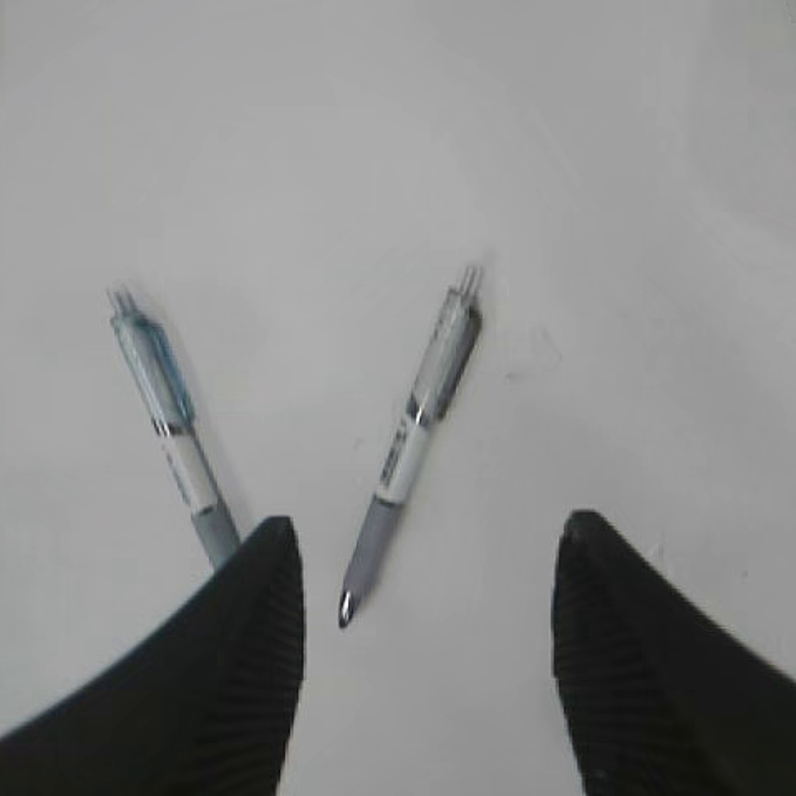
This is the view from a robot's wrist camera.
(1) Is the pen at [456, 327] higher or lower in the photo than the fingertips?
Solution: Higher.
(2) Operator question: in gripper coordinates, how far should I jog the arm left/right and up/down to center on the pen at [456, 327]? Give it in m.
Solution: 0.015 meters to the right and 0.033 meters down.
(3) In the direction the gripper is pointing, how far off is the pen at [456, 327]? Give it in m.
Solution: 0.168 meters.
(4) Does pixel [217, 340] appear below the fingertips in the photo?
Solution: No.
